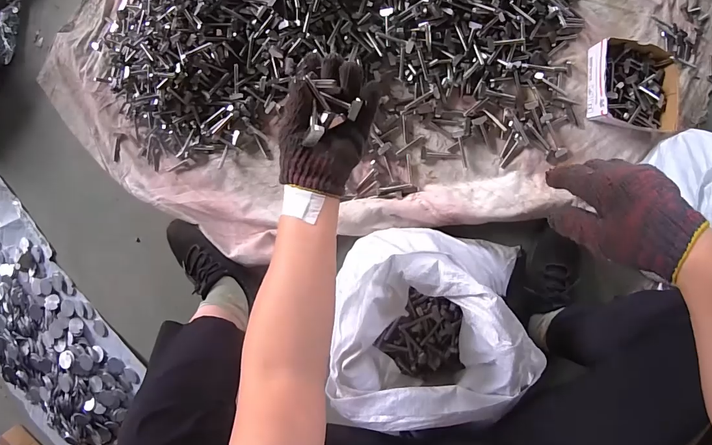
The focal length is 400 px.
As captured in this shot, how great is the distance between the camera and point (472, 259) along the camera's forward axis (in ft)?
1.84

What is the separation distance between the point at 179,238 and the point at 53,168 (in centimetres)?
45.2

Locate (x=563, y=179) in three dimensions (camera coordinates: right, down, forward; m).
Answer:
(0.172, -0.035, 0.299)

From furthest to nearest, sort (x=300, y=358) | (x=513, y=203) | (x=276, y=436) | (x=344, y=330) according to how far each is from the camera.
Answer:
1. (x=513, y=203)
2. (x=344, y=330)
3. (x=300, y=358)
4. (x=276, y=436)

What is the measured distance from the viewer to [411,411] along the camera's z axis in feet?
1.46

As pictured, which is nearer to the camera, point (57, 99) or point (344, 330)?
point (344, 330)

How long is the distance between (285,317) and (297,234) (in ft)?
0.26

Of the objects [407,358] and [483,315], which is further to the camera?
[407,358]

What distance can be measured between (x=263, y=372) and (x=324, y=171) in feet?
0.65

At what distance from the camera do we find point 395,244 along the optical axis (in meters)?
0.54

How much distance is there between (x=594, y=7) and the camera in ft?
1.78

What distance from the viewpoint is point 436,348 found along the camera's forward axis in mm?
562

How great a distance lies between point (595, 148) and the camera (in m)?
0.58

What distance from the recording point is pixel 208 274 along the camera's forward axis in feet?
2.01

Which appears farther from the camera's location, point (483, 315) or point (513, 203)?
point (513, 203)

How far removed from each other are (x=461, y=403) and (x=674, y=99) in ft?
1.93

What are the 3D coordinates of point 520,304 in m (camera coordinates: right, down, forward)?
(0.257, 0.131, 0.582)

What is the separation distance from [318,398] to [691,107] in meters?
0.79

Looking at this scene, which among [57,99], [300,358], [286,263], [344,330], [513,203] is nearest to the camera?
[300,358]

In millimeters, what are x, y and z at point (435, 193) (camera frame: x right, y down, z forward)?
(122, -44, 603)

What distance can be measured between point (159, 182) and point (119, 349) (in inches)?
16.06

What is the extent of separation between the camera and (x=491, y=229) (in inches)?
24.00

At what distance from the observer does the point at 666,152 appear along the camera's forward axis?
1.544ft
